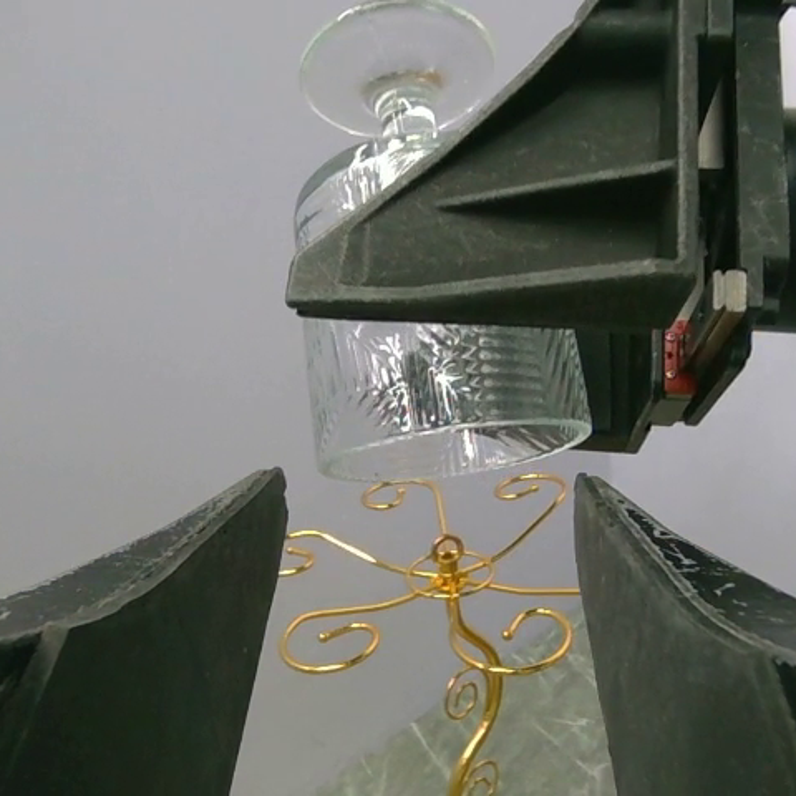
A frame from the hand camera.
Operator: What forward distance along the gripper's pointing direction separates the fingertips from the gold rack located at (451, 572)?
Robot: 12.2 centimeters
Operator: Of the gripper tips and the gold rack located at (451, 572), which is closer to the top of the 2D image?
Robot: the gripper tips
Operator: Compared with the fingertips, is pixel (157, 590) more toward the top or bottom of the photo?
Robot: bottom
